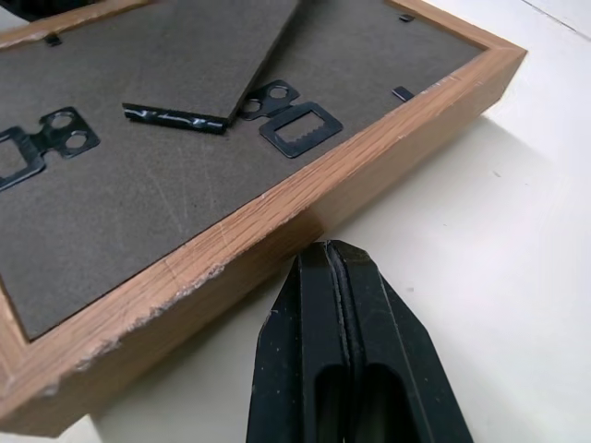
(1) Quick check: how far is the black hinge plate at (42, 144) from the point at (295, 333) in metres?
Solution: I'd say 0.085 meters.
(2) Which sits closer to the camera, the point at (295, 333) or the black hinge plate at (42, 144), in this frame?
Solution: Pretty sure it's the point at (295, 333).
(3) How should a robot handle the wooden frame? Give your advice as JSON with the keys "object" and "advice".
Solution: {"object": "wooden frame", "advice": "Grip it firmly but gently by its wooden edge, avoid pulling on the stand or the metal hangers, and keep it steady in case the front is fragile."}
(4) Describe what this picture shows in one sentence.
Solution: A picture frame with a wooden edge lies face down on a white surface, showing its dark backing, black metal hangers and fold-out stand, with a black gripper beside it.
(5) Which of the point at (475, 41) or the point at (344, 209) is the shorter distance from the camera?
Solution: The point at (344, 209).
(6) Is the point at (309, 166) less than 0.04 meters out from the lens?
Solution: No
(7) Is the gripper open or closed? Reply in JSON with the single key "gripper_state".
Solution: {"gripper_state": "closed"}
